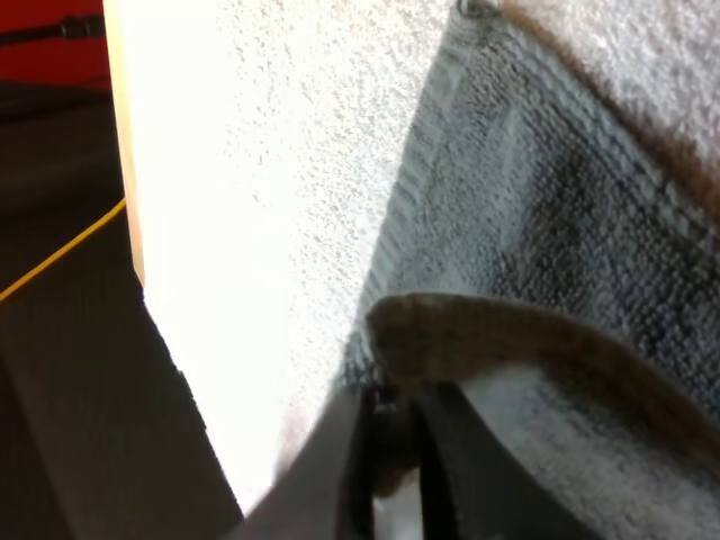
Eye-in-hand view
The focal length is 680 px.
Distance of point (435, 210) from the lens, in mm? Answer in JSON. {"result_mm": 219}
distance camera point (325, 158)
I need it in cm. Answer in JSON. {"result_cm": 25.4}
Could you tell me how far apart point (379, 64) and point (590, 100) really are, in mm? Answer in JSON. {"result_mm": 77}
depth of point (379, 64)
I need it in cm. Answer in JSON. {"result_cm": 20.2}
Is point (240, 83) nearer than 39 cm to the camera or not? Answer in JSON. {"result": true}
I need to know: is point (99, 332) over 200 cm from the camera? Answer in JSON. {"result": false}
